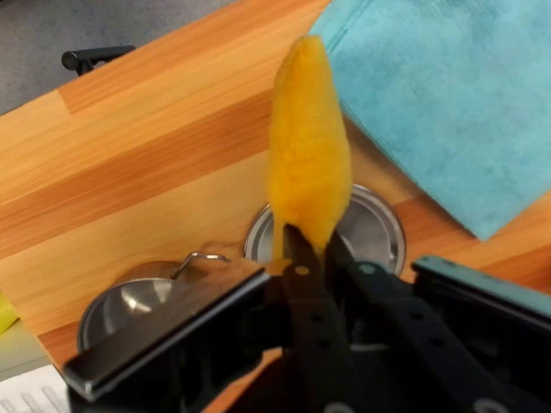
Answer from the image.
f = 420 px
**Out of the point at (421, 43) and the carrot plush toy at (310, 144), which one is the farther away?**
point at (421, 43)

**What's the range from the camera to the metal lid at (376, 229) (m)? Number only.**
0.240

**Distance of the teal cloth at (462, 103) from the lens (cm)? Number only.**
20.6

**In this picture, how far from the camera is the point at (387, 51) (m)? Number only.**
0.201

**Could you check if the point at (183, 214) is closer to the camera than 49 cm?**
yes

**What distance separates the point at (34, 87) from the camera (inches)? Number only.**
29.3

